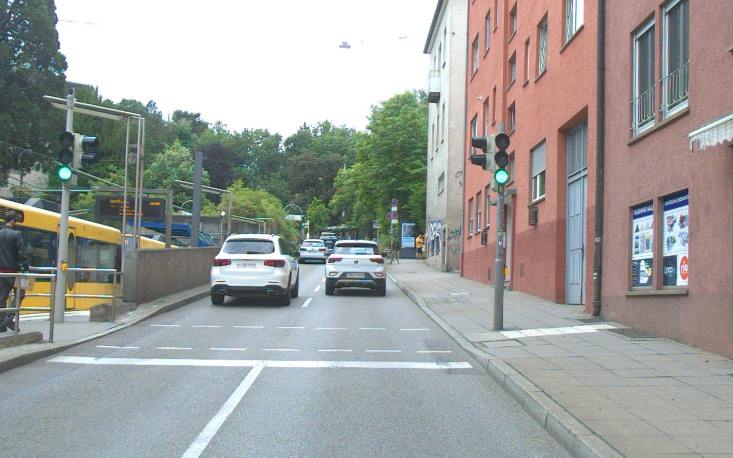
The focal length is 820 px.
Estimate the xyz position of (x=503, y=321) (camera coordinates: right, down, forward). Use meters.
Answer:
(2.30, 1.47, 13.64)

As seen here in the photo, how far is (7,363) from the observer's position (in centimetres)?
918

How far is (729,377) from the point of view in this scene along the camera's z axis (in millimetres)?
8264

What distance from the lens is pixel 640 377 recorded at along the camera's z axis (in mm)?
8323

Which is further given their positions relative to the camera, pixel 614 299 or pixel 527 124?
pixel 527 124

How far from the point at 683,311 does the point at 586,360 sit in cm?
240

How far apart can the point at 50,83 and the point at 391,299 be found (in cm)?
4451

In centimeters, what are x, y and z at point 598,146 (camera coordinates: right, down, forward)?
(427, -145, 1505)

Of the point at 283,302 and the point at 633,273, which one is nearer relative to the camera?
the point at 633,273

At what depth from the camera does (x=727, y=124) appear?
9.01 metres

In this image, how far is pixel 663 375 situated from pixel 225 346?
241 inches

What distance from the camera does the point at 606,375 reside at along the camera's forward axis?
848cm

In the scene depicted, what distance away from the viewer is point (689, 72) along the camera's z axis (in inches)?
444

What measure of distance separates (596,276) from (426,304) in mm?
5538

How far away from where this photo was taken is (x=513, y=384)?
839 cm

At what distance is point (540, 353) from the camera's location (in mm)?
10163

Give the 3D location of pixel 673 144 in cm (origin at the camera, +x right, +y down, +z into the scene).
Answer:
(438, -114, 1166)

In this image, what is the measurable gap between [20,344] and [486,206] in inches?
752

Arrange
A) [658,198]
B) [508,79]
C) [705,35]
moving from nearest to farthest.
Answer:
[705,35]
[658,198]
[508,79]

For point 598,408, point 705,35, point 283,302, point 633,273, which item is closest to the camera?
point 598,408

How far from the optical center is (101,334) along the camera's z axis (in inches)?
501

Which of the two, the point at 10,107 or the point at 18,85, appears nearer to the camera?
the point at 10,107

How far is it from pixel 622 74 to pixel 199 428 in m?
10.1
